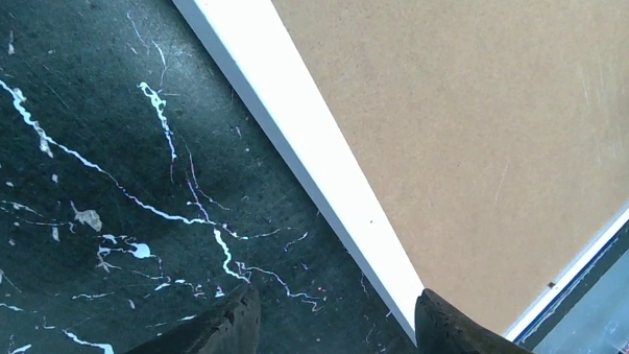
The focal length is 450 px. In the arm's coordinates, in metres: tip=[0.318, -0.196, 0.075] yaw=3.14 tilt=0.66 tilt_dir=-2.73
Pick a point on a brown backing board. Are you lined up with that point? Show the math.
Brown backing board: at (505, 88)
Where the gripper would land, going straight down: (256, 215)
Offset right in the image ≈ 0.117 m
Offset up in the image ≈ 0.037 m
Image right, in the arm's axes = (cos(yaw), sin(yaw)) = (cos(3.14), sin(3.14)) = (-1.000, 0.002)
Image up, in the arm's axes = (-sin(yaw), cos(yaw)) = (-0.002, -1.000)
Move = offset right · image right + offset up · image up = 0.117 · (-1.000, 0.002) + 0.037 · (-0.002, -1.000) = (-0.117, -0.037) m
New position = tip + move = (0.318, -0.196) + (-0.117, -0.037) = (0.201, -0.233) m
Length of the move = √((-0.117)² + (-0.037)²) = 0.123 m
Lined up (within 0.02 m)? 0.123 ≥ 0.02, so no
